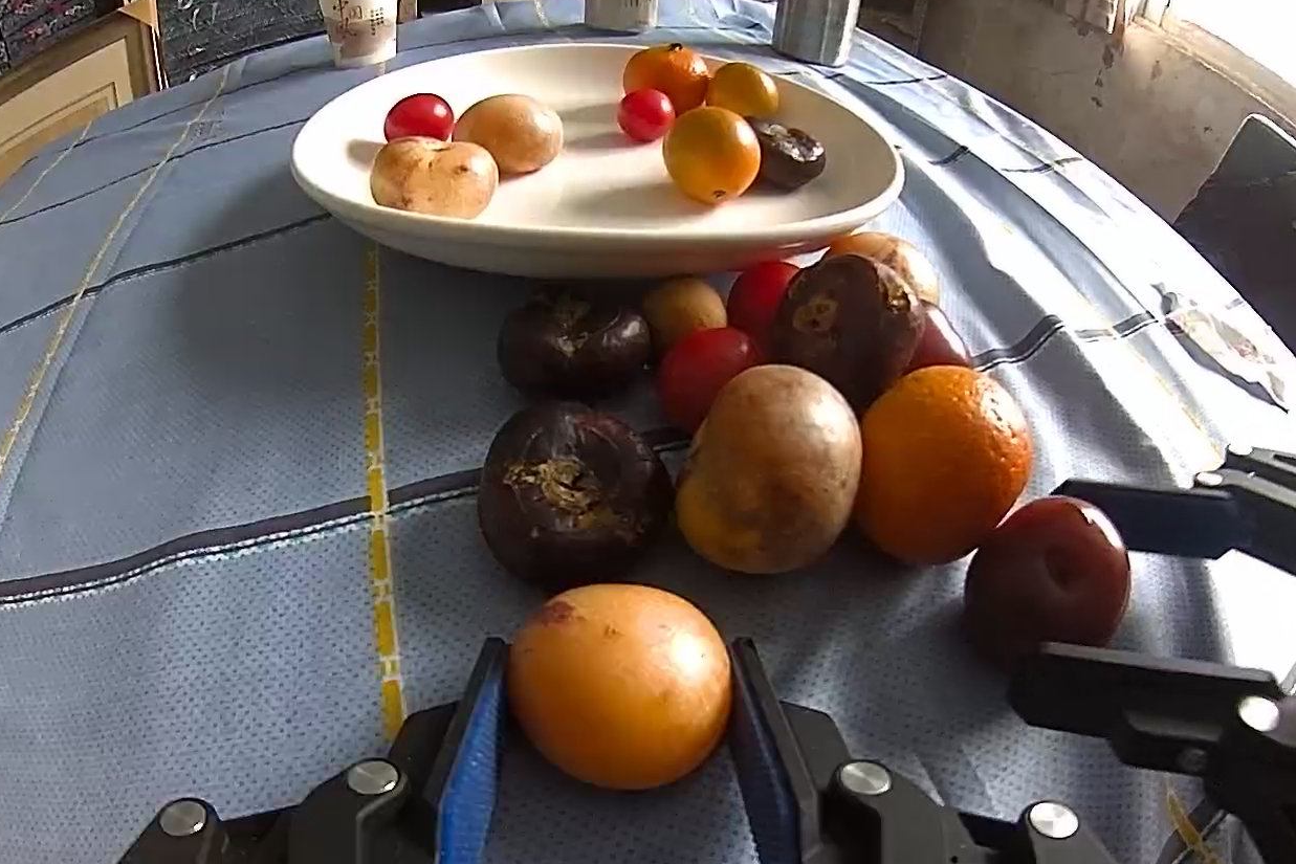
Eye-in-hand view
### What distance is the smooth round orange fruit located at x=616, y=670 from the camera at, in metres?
about 0.100 m

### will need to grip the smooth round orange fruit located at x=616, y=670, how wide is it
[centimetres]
about 3.8 cm

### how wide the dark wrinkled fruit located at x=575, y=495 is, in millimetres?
about 41 mm

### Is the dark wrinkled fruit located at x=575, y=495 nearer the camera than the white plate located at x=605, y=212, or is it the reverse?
the dark wrinkled fruit

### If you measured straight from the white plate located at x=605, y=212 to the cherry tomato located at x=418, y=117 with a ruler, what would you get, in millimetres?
about 103 mm

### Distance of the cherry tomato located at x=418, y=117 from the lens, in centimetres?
about 23.8 cm

